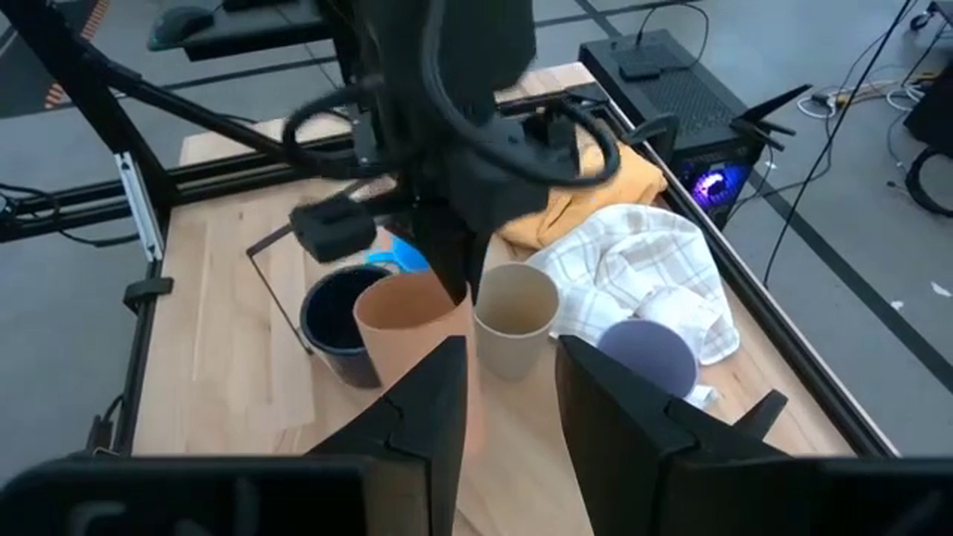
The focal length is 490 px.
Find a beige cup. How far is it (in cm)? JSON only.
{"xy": [517, 300], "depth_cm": 47.9}
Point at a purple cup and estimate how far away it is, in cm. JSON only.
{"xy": [641, 343], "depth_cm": 40.0}
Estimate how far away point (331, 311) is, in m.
0.497
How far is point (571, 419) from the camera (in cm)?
9.4
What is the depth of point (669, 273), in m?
0.607
